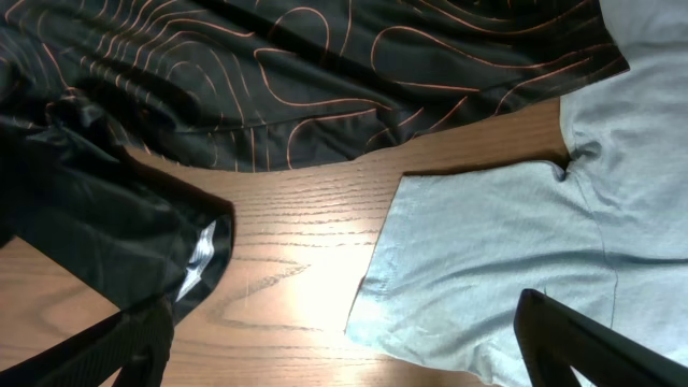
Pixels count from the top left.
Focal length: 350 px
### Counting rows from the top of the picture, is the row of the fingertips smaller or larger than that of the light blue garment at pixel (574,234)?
larger

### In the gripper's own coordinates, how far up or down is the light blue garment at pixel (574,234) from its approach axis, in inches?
down: 2.2

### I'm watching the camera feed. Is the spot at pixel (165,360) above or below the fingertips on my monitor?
below

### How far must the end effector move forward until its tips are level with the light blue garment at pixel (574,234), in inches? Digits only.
5.3

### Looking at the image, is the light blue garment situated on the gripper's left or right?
right

